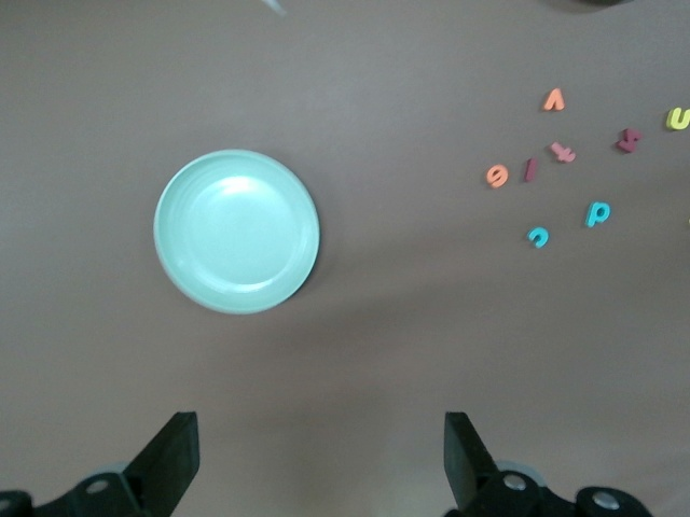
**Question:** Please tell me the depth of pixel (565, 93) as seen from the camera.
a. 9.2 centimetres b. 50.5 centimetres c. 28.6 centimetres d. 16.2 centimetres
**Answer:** b

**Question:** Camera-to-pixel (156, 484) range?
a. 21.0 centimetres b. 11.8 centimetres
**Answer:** b

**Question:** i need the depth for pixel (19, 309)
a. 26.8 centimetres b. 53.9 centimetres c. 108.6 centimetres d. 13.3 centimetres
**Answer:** b

